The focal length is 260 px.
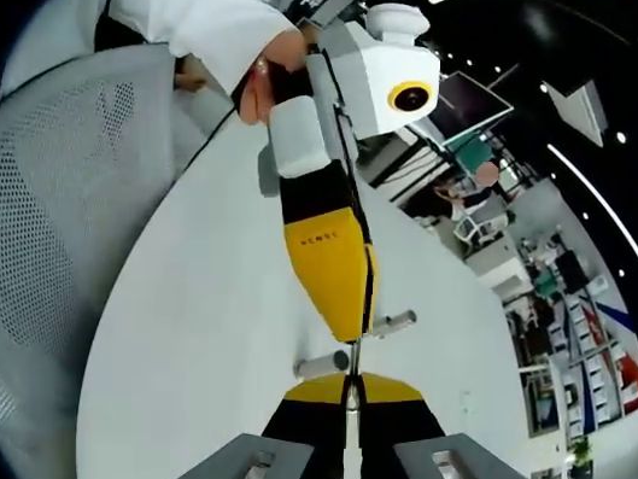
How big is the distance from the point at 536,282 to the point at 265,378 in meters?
4.084

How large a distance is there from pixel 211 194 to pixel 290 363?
0.726ft

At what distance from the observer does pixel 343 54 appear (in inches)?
4.16

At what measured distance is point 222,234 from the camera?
0.926 feet

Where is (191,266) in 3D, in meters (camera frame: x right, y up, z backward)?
(-0.131, -0.024, -0.238)

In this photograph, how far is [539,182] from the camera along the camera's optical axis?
3.915 m

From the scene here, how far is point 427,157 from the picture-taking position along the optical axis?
1.837 m

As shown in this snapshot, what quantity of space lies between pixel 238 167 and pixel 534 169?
599.4 cm

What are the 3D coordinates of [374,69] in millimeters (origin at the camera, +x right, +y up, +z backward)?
(27, 92, -113)

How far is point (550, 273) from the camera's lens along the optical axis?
2.633 metres

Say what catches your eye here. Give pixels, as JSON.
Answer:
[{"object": "pin", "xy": [352, 362]}]

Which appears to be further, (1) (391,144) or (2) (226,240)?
(1) (391,144)

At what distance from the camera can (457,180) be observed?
210.8 centimetres

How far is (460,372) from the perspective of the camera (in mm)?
420

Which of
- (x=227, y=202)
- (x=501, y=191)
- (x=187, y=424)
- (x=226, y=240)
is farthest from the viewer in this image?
(x=501, y=191)

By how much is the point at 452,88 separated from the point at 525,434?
1.246 metres

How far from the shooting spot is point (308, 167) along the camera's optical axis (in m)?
0.090

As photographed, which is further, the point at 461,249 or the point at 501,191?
the point at 501,191
